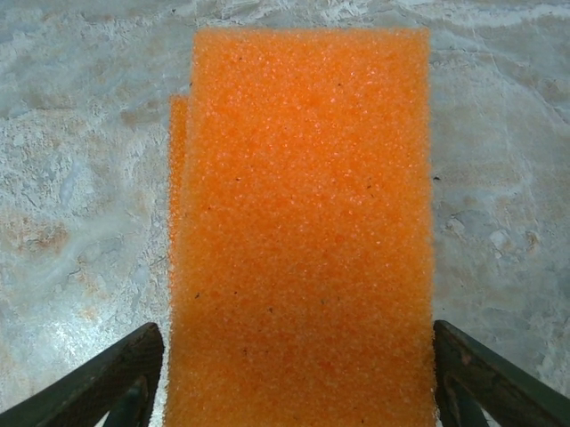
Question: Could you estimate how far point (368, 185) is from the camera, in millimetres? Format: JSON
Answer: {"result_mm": 93}

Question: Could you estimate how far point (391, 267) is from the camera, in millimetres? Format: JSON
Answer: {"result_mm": 89}

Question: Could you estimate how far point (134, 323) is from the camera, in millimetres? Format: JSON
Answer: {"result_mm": 132}

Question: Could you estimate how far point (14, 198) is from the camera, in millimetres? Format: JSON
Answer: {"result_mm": 142}

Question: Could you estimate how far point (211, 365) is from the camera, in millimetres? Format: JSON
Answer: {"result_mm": 87}

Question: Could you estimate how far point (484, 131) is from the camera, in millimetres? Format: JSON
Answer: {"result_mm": 137}

